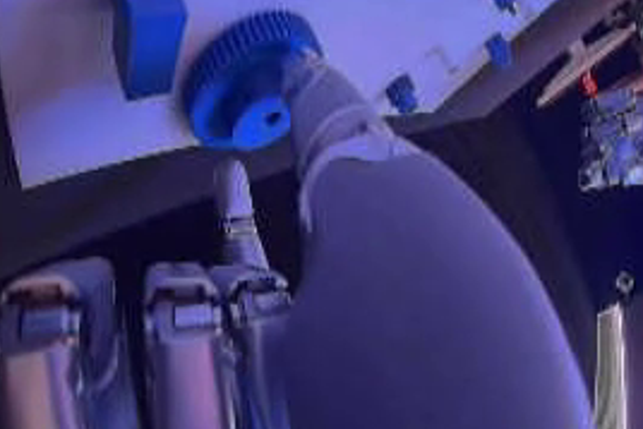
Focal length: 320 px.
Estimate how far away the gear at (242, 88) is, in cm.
11.0
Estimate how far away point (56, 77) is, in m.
0.072
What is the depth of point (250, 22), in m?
0.102
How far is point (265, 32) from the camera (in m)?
0.103
